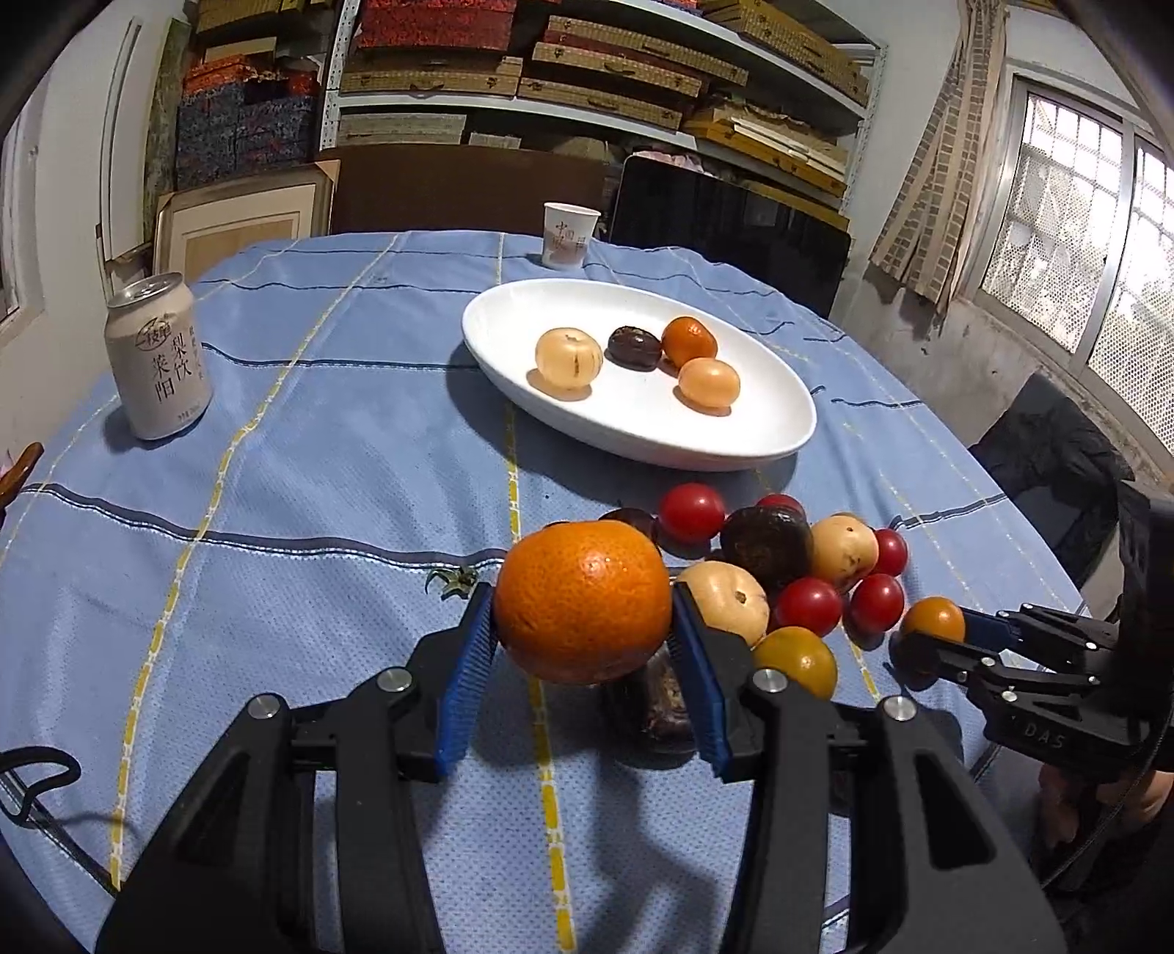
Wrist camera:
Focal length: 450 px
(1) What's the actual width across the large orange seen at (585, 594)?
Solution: 0.043 m
